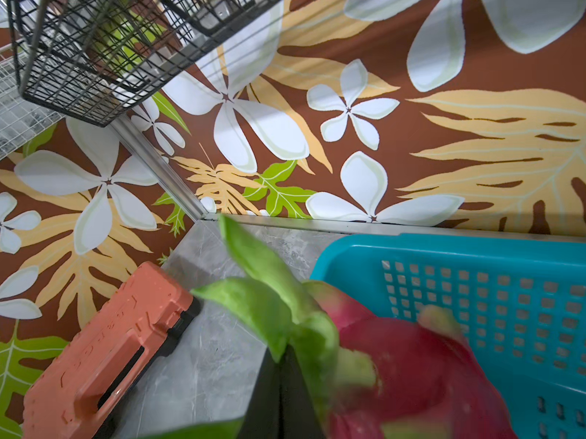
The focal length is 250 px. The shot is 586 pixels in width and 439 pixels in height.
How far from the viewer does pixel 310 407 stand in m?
0.07

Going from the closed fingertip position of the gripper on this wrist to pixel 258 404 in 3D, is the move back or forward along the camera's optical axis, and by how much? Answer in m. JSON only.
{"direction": "back", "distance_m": 0.030}

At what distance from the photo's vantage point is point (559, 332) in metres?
0.17

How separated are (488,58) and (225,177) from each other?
0.43 m

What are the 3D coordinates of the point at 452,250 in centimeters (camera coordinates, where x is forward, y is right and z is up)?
(18.0, 11.1, -2.0)

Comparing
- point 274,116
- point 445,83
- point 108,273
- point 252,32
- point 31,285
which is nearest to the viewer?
point 445,83

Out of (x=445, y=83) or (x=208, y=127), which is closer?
(x=445, y=83)

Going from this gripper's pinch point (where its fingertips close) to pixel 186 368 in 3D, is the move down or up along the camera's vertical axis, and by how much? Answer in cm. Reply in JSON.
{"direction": "down", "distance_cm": 14.8}

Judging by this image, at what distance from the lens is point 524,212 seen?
0.28 meters

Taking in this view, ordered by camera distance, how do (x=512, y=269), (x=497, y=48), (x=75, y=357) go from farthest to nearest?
1. (x=75, y=357)
2. (x=497, y=48)
3. (x=512, y=269)

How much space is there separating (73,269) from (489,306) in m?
0.65

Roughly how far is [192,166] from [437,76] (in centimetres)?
46.6

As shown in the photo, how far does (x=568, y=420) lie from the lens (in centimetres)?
17.8

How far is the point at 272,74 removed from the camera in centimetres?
28.9

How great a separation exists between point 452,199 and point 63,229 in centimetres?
65.7

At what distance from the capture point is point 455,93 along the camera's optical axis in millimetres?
226

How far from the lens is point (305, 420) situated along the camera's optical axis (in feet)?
0.20

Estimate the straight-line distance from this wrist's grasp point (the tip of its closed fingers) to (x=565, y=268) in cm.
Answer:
17.0

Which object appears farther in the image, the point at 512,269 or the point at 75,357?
the point at 75,357

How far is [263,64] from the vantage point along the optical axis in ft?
0.93

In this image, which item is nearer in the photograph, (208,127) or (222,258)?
(208,127)

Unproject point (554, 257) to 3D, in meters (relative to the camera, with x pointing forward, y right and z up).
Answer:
(0.152, 0.150, -0.020)

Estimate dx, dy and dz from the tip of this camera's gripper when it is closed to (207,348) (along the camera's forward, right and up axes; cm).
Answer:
(25.2, -11.8, -12.3)

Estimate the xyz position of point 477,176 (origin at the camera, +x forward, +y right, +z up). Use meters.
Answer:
(0.272, 0.193, 0.042)

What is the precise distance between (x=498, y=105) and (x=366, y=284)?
0.18m

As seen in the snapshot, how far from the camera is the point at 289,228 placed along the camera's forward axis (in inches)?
17.68

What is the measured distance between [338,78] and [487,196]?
200mm
